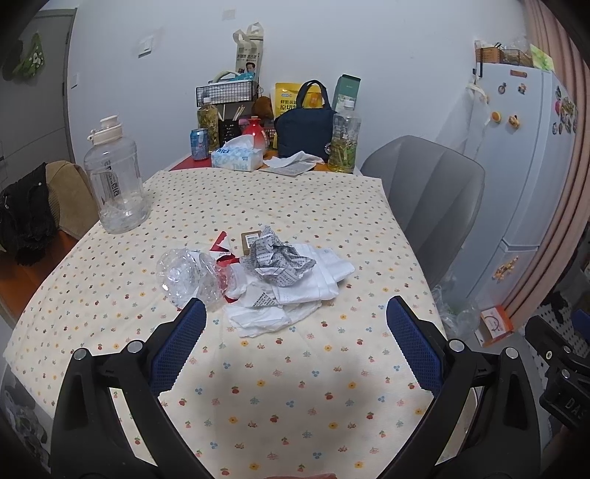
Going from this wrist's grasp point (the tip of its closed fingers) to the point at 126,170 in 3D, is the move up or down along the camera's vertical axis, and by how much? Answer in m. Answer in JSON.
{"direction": "up", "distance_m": 0.160}

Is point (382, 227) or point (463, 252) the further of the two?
point (463, 252)

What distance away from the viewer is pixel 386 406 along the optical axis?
0.532ft

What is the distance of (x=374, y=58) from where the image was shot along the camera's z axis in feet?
2.540

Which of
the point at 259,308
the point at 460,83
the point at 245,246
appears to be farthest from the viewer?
the point at 460,83

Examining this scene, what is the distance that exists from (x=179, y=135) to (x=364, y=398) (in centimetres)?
124.2

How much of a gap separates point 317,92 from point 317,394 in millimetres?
913

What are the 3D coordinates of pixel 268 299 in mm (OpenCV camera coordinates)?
(-28, 67, 235)

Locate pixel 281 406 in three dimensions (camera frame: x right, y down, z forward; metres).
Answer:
(-0.013, 0.157, 0.165)

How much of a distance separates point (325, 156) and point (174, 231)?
1.803ft

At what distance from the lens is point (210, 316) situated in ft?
0.800

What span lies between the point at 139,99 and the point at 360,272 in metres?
1.331

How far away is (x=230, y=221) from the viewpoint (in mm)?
414

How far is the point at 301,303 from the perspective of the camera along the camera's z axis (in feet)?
0.847

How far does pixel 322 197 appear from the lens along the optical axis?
0.519m

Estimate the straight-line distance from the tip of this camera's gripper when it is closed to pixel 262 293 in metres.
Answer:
0.115

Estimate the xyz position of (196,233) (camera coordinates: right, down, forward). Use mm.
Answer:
(-175, -5, 378)

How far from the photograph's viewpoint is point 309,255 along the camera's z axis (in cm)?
29.3

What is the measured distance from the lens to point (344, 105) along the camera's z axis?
59.2cm

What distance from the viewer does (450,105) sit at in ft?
2.790

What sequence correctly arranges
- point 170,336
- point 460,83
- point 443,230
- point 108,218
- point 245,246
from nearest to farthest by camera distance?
point 170,336
point 245,246
point 108,218
point 443,230
point 460,83

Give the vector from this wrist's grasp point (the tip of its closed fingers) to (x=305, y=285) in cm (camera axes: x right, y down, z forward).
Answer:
(1.2, 2.0, 11.7)

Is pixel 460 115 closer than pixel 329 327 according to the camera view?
No

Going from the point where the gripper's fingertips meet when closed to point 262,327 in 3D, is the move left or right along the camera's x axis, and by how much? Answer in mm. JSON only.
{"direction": "left", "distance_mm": 33}

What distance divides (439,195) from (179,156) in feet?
3.913

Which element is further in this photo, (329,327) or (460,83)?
(460,83)

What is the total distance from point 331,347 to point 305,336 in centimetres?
3.2
